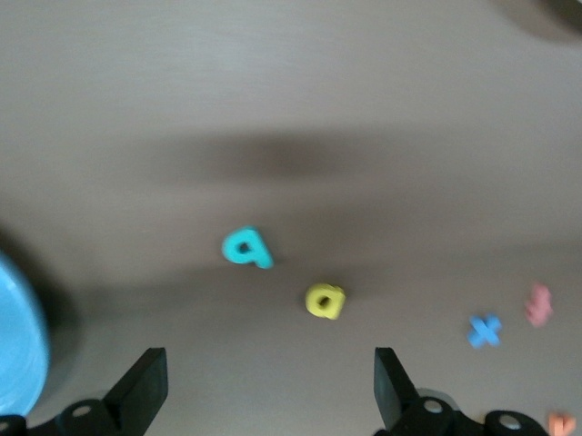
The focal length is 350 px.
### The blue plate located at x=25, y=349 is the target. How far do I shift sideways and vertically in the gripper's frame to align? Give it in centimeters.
left: 17.7, down: 3.3

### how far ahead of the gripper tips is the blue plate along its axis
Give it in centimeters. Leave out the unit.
7.6

